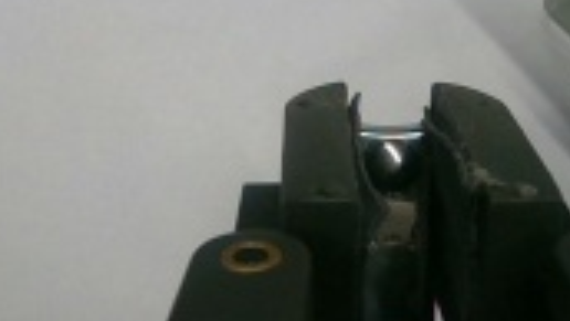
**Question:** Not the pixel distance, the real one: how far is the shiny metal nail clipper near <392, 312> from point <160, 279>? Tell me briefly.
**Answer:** They're about 5.8 centimetres apart.

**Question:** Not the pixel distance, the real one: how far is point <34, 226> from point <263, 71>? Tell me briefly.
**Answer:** They're about 5.7 centimetres apart.

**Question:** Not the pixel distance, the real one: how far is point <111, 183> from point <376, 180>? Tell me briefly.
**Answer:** They're about 6.9 centimetres apart.

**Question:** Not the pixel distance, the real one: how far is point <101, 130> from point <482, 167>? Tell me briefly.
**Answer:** They're about 9.7 centimetres apart.

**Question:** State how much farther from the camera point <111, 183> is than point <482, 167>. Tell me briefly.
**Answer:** About 6.6 centimetres further away.

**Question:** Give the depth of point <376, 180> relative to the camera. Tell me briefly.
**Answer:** It's about 10.3 centimetres away.

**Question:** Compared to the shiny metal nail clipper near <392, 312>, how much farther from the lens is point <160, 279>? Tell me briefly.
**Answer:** The gap is 4.3 centimetres.

